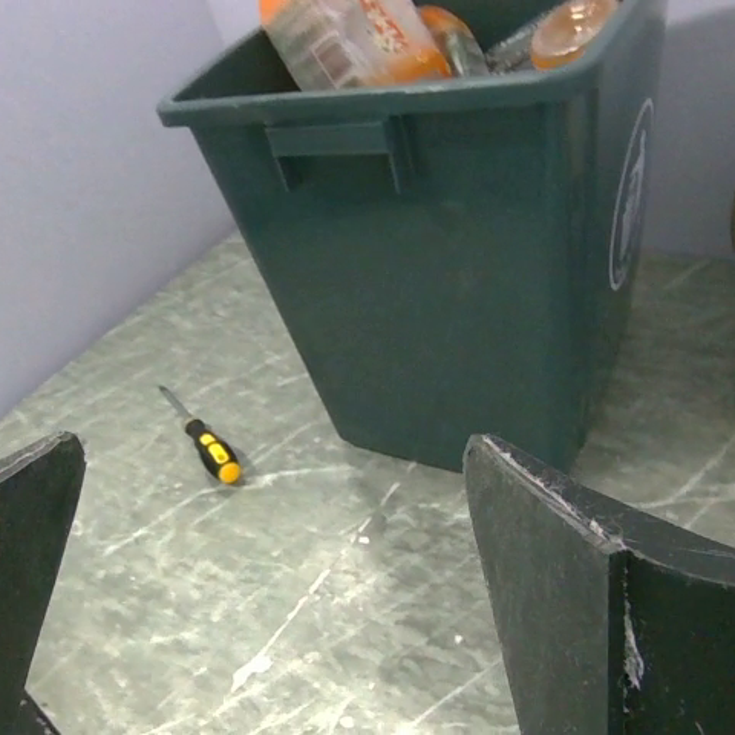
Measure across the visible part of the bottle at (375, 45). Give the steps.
Actual size ≈ 11.7 cm
Endpoints: (273, 45), (435, 45)
Apparent size = 435 - 273 = 162 px
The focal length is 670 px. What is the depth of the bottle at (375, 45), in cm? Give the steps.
Depth = focal length · actual size / apparent size = 670 · 11.7 / 162 = 48.4 cm
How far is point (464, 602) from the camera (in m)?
0.482
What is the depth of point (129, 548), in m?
0.612
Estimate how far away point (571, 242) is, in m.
0.363
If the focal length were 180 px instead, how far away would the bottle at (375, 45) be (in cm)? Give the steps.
Depth = focal length · actual size / apparent size = 180 · 11.7 / 162 = 13.0 cm
